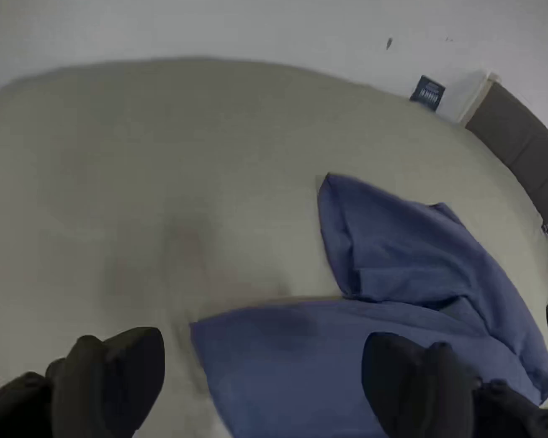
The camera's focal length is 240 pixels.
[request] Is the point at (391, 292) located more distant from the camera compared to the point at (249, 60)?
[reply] No.
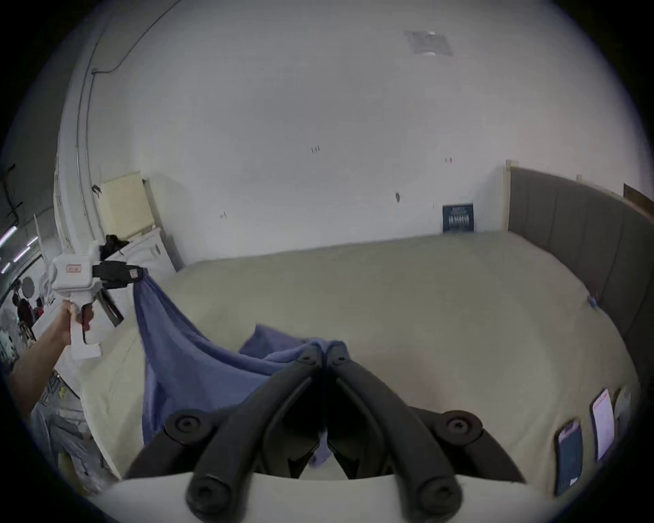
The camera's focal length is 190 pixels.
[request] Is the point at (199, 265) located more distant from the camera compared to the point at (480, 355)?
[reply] Yes.
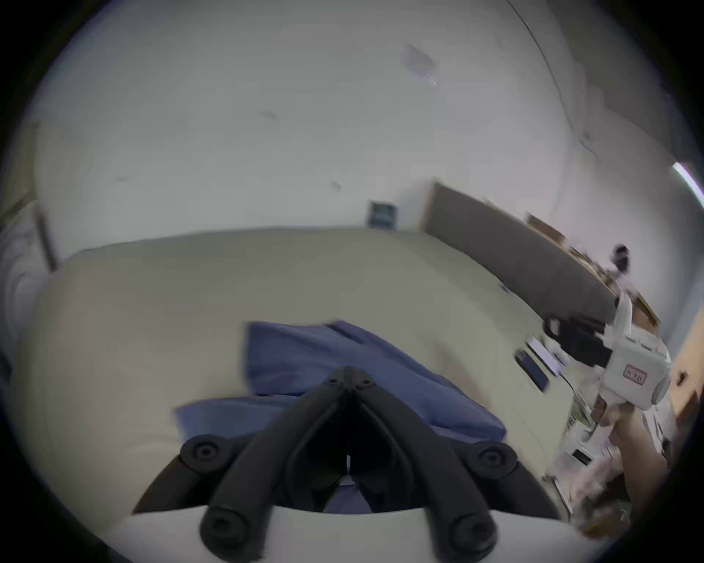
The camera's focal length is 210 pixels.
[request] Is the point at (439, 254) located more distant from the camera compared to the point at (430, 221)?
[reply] No.
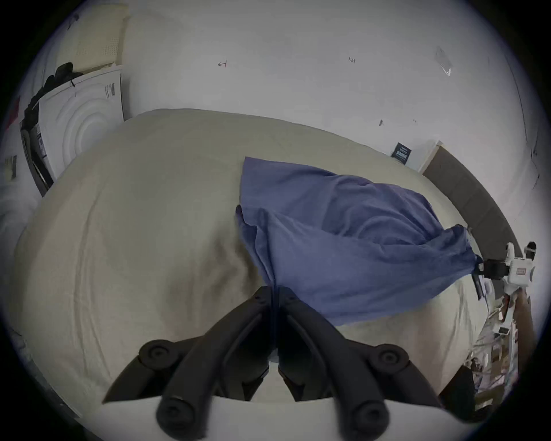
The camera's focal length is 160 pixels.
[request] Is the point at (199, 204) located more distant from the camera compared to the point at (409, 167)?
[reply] No.
